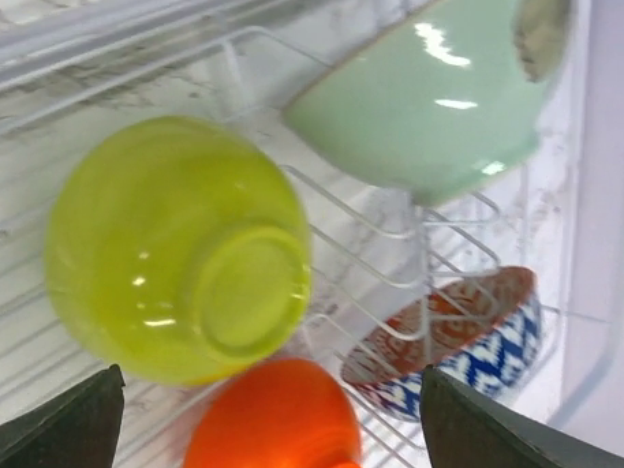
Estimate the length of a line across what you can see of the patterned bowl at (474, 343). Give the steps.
True size ≈ 10.4 cm
Edges: (344, 379), (540, 320)
Size in pixels = √((540 − 344)² + (379 − 320)²) = 205 px
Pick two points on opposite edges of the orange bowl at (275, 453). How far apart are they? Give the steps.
True size ≈ 9.2 cm
Edges: (184, 463), (359, 444)
Size in pixels = √((359 − 184)² + (463 − 444)²) = 176 px
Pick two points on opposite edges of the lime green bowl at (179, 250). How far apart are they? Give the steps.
True size ≈ 9.8 cm
Edges: (61, 192), (302, 313)
Size in pixels = √((302 − 61)² + (313 − 192)²) = 270 px
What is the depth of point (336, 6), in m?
0.271
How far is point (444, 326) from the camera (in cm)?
30.0
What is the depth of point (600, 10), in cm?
41.9
